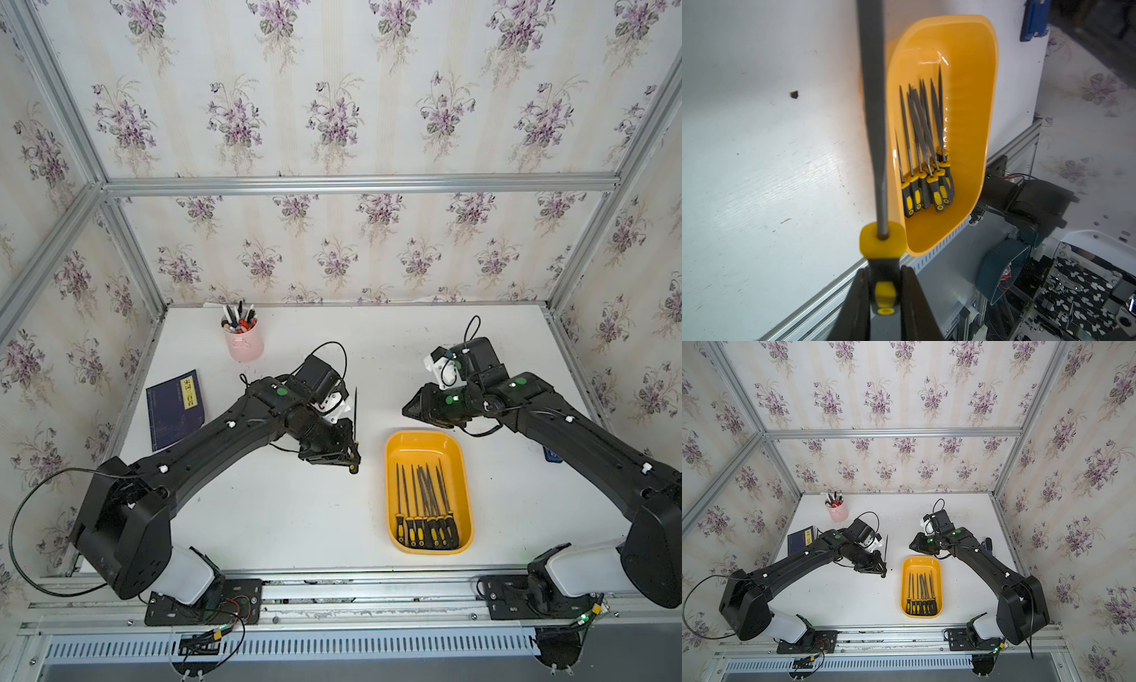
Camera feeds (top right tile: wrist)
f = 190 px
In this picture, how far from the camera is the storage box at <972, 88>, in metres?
0.257
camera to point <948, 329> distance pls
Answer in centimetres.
65.2
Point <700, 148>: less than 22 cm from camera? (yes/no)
yes
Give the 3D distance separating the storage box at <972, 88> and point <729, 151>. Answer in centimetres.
26.7
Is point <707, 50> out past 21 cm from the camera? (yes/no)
no
